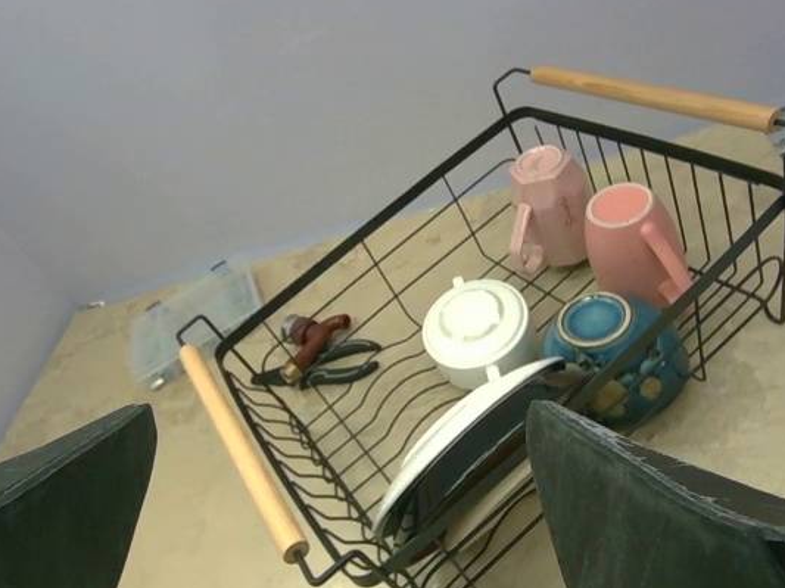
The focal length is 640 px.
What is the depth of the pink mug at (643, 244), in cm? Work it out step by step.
True size ≈ 7.9 cm
Endpoints: (589, 261), (678, 234)
Apparent size = sqrt((678 - 589)^2 + (261 - 234)^2) = 93 px
Distance from the camera = focal length * true size / apparent size = 640 * 7.9 / 93 = 54.4 cm
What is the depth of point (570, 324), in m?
0.542
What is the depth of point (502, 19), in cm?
72.8
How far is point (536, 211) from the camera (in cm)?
65.1
